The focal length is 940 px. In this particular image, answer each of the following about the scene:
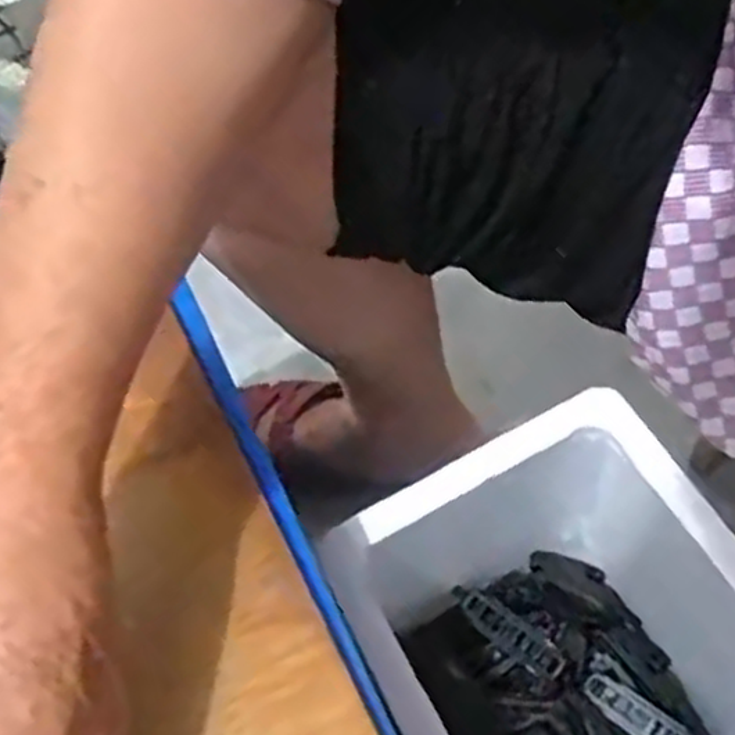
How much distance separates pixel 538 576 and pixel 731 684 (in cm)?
13.1

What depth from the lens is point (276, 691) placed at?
336 millimetres

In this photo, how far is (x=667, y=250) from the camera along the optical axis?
15.48 inches

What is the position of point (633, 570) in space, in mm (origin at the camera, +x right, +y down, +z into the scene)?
(160, 120, 563)

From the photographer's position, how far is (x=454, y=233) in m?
0.435

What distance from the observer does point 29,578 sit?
261 millimetres

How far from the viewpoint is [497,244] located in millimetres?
440

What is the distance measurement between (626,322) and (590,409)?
68 millimetres

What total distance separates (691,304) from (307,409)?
35.0 centimetres

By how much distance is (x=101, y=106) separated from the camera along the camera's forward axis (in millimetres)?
273

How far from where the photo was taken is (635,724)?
1.745ft

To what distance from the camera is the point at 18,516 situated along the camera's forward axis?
0.263 meters

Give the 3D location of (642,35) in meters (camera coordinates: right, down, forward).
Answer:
(0.127, -0.153, 0.413)

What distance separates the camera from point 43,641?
261 mm

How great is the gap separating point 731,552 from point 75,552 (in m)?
0.329

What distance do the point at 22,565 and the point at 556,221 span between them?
28.2 cm

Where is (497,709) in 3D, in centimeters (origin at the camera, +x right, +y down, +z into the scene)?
(7.6, 19.2, 54.6)
